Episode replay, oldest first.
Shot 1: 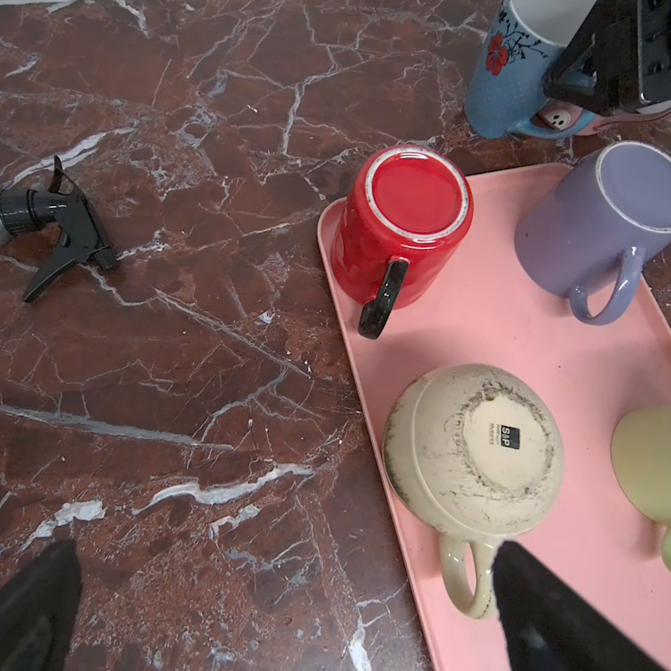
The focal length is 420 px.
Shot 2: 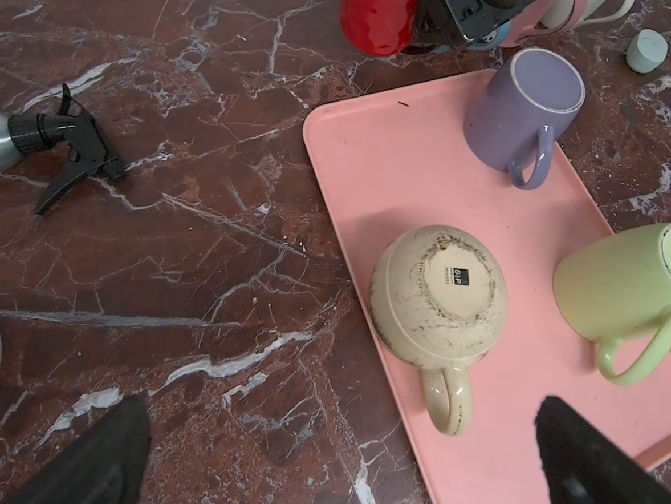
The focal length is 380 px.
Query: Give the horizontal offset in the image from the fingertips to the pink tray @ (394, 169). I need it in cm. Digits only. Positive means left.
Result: -5.3
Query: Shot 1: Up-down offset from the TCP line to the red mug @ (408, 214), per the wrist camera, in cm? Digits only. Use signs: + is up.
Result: 3.0
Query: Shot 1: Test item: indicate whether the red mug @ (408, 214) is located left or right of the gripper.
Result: right
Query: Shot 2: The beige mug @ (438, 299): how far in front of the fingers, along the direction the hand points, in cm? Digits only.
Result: 13.7
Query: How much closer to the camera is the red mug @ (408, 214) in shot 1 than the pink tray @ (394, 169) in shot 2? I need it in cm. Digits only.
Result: 12.3
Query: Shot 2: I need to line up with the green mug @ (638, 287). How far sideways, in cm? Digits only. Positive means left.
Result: -22.1
